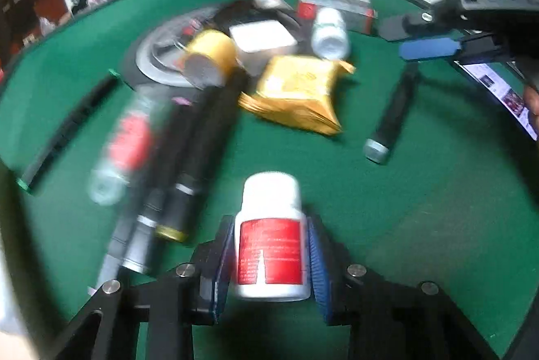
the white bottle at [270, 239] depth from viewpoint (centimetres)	9.7
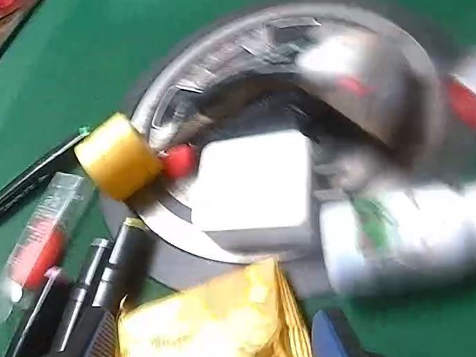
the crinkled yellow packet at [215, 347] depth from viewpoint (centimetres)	14.4
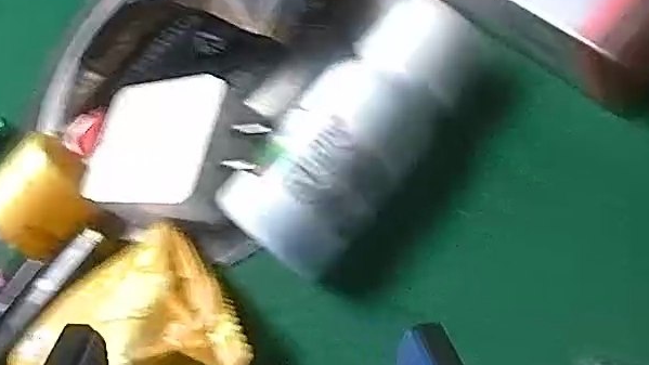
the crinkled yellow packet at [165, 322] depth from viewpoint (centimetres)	17.3
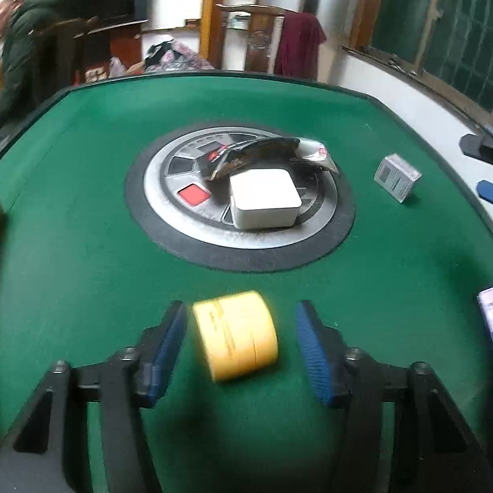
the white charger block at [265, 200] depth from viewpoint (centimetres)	17.7
